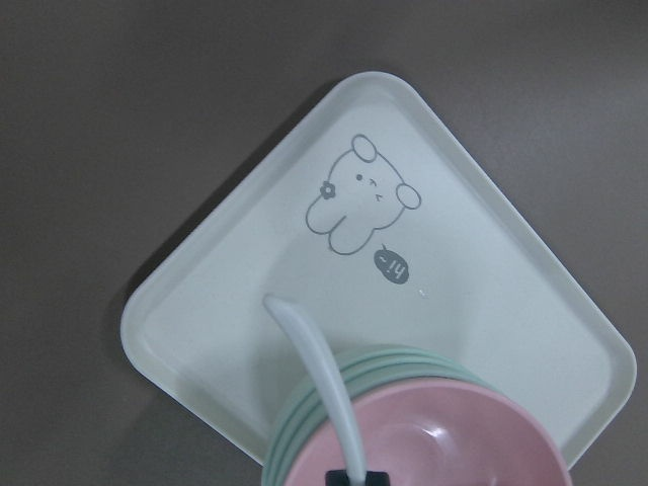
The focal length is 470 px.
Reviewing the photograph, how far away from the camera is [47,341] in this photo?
0.25 meters

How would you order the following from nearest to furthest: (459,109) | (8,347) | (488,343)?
(8,347)
(459,109)
(488,343)

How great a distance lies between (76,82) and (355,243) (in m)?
0.17

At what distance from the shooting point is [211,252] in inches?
10.45

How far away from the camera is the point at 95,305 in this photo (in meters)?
0.26

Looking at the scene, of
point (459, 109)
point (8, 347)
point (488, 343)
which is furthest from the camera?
point (488, 343)

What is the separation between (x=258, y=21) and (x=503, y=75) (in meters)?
0.15

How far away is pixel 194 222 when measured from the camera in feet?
0.86

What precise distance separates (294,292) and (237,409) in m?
0.08

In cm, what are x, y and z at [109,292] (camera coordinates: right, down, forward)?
(-11.7, 2.6, 25.7)

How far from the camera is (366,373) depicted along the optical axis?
0.752 feet

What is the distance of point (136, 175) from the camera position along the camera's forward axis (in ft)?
0.83

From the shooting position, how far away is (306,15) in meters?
0.26

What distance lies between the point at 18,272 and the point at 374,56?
8.97 inches

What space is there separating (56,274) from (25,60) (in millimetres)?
110

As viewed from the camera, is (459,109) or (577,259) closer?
(459,109)

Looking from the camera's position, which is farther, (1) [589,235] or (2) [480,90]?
(1) [589,235]

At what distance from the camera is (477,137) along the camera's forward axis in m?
0.29

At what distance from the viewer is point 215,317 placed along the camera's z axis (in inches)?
10.63

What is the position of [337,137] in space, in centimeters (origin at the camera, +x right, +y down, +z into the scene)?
(0.8, -6.2, 27.2)

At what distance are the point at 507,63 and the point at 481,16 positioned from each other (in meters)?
0.03

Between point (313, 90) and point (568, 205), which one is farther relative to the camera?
point (568, 205)

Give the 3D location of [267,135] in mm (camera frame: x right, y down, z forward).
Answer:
(-32, -62, 265)
